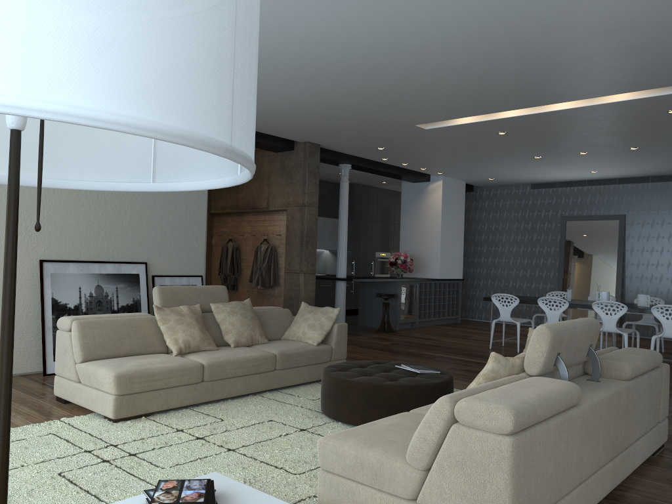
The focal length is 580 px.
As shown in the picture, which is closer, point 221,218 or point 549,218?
point 221,218

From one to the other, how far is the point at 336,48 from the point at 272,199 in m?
4.55

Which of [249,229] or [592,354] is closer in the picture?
[592,354]

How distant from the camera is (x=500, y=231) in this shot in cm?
1271

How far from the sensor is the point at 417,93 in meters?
6.05

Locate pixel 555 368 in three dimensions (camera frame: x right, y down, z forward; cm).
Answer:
(114, 61, 303)

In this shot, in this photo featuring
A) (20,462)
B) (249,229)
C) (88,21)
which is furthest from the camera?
(249,229)

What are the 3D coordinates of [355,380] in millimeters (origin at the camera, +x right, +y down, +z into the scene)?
(143, 945, 4286)

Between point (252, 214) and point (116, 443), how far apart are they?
6.22 metres

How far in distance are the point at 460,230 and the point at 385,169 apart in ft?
8.25

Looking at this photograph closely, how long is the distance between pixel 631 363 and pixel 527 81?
122 inches

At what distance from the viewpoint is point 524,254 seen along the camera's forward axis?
12.3 meters

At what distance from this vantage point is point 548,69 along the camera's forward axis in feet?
17.0

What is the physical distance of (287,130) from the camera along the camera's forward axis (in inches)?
316

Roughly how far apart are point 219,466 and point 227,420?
98cm

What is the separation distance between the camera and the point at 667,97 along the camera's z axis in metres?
5.89

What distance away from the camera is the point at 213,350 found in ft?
17.0

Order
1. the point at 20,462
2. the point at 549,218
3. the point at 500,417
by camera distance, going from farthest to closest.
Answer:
1. the point at 549,218
2. the point at 20,462
3. the point at 500,417

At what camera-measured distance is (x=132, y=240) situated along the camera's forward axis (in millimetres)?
6597

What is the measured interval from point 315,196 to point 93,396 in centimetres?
513

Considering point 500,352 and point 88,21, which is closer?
point 88,21

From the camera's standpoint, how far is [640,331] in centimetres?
1081

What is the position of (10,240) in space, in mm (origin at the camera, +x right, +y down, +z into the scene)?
(-471, -17, 842)
